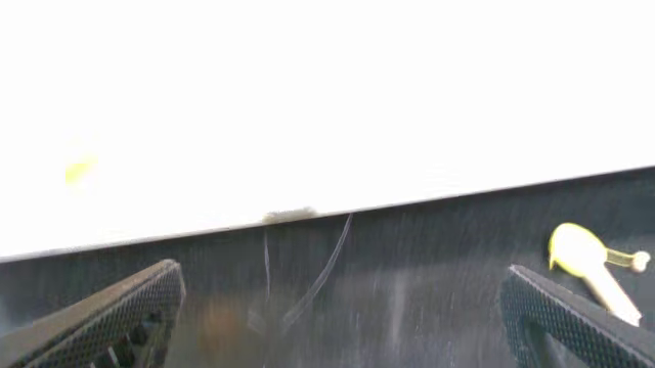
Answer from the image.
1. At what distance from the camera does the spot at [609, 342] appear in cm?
6.1 cm
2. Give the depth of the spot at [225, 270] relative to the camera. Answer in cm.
39.5 cm
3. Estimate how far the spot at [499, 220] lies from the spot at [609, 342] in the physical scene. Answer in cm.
38.4 cm
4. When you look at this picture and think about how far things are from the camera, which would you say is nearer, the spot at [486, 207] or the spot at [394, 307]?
The spot at [394, 307]
